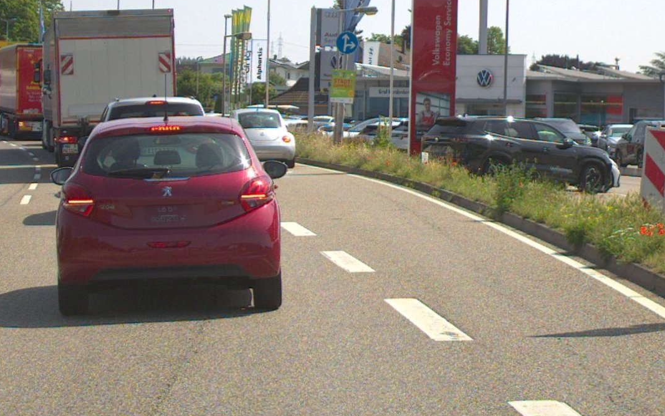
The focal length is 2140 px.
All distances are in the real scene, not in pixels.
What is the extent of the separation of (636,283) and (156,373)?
6781mm

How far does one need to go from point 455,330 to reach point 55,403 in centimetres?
398

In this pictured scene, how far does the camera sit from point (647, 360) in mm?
12655

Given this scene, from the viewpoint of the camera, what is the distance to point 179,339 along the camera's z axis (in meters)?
14.3

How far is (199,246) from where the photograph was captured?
50.3 feet

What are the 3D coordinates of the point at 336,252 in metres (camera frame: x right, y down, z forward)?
(0.05, 0.47, 22.71)

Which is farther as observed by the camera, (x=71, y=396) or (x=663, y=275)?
(x=663, y=275)

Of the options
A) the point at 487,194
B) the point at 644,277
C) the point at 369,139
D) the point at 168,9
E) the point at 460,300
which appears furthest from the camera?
the point at 369,139

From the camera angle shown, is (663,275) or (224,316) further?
(663,275)

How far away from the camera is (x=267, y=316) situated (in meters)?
15.8

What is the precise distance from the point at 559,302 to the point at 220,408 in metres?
6.19

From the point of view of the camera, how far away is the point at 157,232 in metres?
15.4

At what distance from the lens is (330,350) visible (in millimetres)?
13423

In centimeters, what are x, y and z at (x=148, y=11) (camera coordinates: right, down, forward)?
(-403, -425, 4645)

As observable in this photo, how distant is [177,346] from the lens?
13831 mm

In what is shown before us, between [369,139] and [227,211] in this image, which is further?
[369,139]

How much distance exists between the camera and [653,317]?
1520cm

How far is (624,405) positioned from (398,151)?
3582cm

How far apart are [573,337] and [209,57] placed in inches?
1298

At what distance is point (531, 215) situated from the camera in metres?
27.4

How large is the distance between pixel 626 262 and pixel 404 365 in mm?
7473

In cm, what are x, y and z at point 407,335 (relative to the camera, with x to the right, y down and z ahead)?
(50, 85, 1436)

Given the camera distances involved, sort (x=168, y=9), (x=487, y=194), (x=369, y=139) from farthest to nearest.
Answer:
(x=369, y=139)
(x=168, y=9)
(x=487, y=194)
